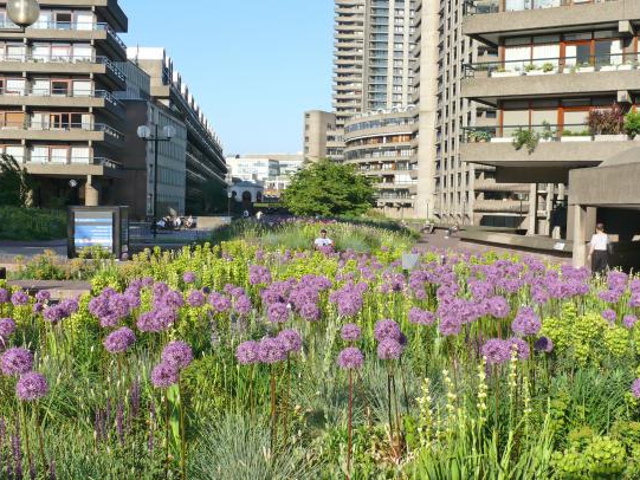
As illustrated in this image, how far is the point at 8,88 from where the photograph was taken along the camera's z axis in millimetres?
77354

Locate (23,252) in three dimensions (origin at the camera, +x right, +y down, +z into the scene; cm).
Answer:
(-1009, 42, 2658)

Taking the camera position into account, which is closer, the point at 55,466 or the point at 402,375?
the point at 55,466

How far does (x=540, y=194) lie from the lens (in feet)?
249

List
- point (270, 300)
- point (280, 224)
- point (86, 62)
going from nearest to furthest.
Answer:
point (270, 300)
point (280, 224)
point (86, 62)

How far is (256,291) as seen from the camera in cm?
1106

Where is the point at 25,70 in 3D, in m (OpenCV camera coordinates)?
(-28.55, -16.46, 75.79)

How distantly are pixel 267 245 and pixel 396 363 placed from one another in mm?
14860

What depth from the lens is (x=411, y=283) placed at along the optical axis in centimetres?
898

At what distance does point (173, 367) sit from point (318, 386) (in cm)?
214

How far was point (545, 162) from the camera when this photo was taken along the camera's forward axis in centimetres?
3607

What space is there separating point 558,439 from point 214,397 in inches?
106

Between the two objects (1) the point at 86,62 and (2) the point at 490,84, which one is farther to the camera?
(1) the point at 86,62

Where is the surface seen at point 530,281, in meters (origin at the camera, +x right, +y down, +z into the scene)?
(2.66, 0.53, 9.69)

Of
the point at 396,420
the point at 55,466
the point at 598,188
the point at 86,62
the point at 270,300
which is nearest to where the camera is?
the point at 55,466

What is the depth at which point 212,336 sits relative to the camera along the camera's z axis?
715 centimetres

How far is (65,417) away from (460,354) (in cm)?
381

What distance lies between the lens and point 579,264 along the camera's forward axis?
25.0m

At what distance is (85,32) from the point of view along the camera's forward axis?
250ft

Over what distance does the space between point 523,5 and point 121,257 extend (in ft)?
83.4

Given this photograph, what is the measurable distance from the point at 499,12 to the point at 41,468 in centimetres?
3587

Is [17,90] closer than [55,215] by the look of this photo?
No

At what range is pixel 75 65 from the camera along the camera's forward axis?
75980 mm
